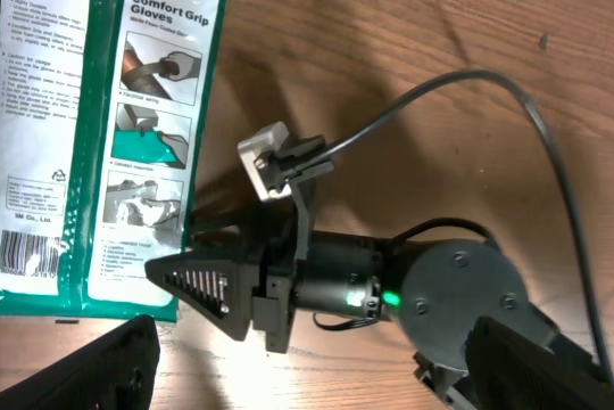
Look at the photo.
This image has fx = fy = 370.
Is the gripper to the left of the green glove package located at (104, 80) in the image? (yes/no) no
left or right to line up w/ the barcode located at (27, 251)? left
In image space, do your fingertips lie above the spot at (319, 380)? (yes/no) yes
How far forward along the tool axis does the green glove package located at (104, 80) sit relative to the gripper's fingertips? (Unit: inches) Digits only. 7.7
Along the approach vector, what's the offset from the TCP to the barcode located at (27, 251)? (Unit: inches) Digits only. 5.9
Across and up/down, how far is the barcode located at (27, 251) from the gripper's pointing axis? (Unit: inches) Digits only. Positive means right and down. -7.9, 2.8
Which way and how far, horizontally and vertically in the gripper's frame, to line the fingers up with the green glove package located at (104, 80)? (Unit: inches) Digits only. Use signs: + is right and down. -5.6, -1.5
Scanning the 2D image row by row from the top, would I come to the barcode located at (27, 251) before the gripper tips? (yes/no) yes
